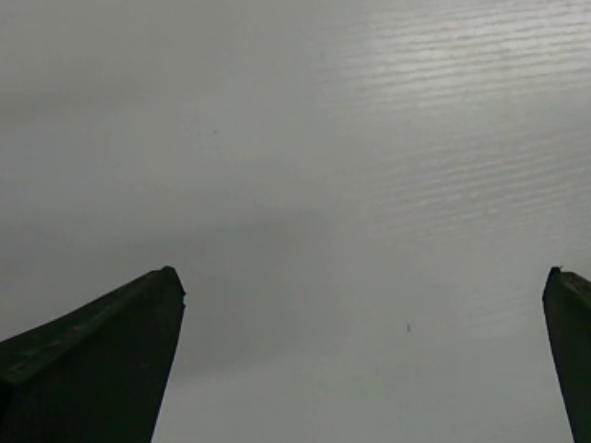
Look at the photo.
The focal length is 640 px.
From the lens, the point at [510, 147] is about 30.1 cm away.
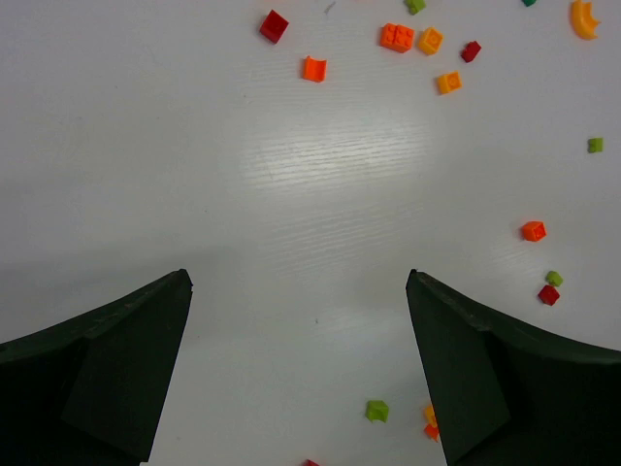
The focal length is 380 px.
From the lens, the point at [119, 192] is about 27.1 cm away.
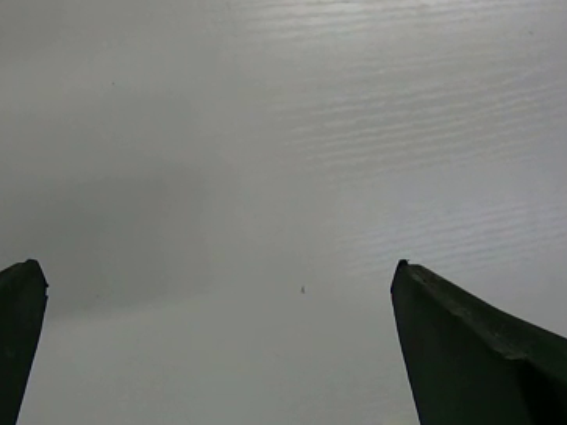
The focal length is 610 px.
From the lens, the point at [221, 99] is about 26.9 cm away.
